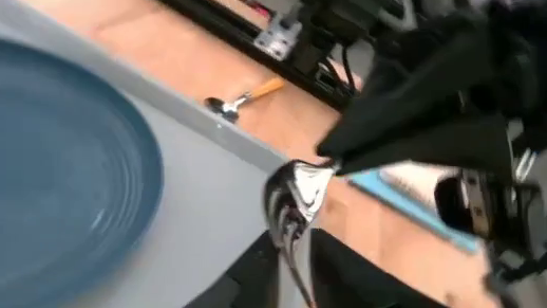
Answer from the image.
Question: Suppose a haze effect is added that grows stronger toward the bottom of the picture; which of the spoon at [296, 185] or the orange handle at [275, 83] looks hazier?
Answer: The spoon.

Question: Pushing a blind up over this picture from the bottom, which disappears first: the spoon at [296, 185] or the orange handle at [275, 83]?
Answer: The spoon.

